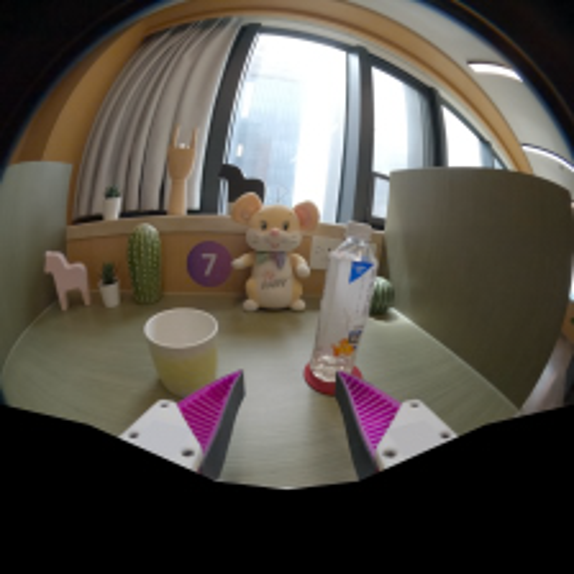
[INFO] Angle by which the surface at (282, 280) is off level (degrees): 75 deg
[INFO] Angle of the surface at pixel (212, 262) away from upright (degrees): 0 deg
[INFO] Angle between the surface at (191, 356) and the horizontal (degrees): 86 deg
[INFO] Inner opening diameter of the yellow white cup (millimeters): 87 mm
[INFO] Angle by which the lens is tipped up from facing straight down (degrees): 71 deg
